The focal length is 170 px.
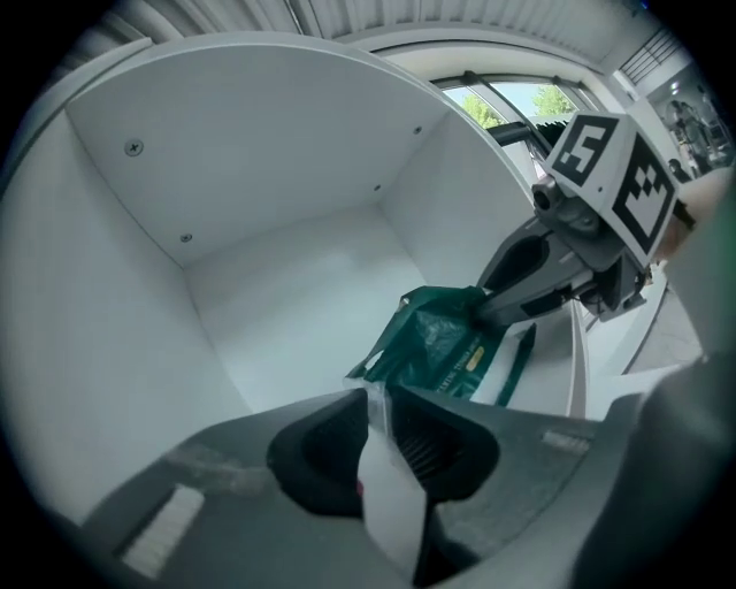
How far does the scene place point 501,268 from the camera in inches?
5.75

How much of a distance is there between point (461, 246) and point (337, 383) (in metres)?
0.293

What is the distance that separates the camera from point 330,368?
0.233m

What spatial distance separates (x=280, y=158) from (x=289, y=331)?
0.211 meters

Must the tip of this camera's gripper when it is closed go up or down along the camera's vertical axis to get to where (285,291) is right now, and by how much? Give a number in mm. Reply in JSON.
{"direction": "up", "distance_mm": 64}

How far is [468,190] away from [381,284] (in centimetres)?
20.7

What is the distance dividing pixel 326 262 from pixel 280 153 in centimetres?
16.1

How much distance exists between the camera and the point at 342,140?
164mm

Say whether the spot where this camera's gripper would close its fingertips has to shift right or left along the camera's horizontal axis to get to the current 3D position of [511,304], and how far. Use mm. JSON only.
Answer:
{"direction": "right", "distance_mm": 97}

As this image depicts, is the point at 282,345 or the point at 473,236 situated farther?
the point at 473,236

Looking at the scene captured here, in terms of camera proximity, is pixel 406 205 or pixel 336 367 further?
pixel 406 205

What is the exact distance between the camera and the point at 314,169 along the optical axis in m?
0.189

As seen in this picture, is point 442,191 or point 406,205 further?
point 406,205

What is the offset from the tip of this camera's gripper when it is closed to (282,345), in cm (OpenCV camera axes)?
(-12.7, 0.8, 10.1)

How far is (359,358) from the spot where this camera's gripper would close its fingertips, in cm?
15.3

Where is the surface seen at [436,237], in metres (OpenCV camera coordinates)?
(0.117, -0.113, 0.298)

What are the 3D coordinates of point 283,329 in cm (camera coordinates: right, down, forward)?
(-11.9, 4.1, 21.6)

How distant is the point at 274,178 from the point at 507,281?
0.932 feet

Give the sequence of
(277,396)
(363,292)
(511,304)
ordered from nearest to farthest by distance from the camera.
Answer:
(511,304) < (277,396) < (363,292)

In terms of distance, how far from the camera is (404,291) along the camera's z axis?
12.79 inches

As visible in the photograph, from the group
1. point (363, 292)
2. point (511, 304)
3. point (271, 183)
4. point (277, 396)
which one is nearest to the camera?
point (511, 304)

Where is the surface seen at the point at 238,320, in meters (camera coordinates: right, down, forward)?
(-0.172, 0.027, 0.191)

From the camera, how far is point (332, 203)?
0.922 ft

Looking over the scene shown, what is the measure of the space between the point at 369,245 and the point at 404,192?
0.125m

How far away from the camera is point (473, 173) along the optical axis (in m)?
0.197

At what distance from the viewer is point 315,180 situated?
208mm

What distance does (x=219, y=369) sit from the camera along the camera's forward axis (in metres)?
0.157
